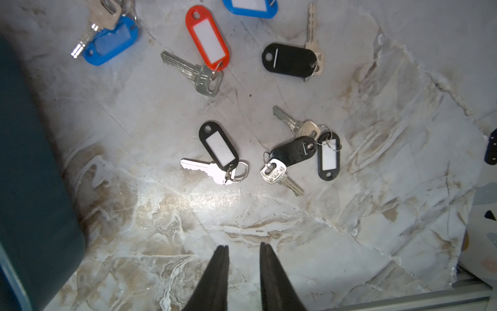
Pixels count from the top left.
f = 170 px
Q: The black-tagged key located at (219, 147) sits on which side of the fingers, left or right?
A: left
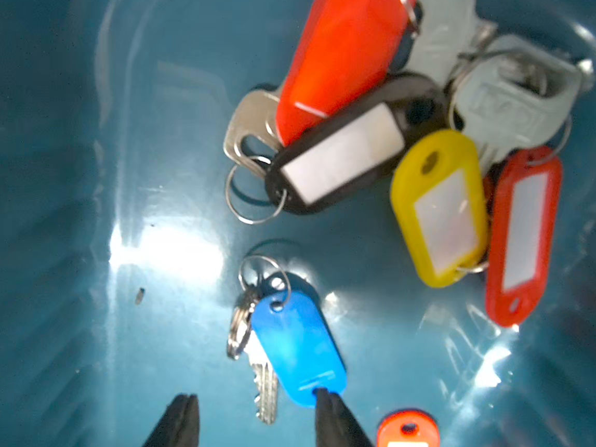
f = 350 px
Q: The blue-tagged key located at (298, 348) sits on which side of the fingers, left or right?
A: right
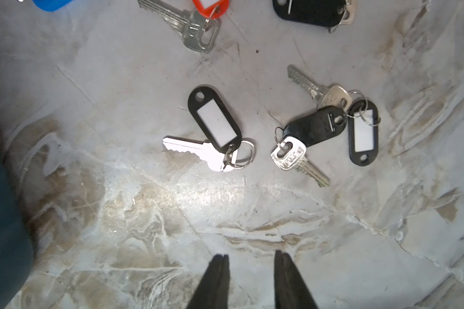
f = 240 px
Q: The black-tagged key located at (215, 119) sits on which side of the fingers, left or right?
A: left
